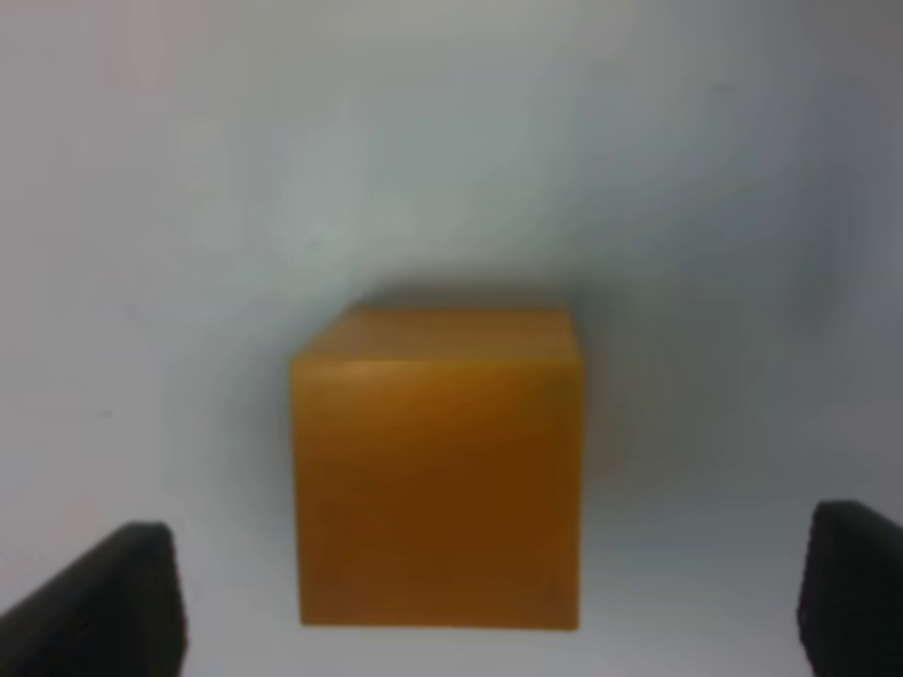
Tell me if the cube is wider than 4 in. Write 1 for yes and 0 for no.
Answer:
0
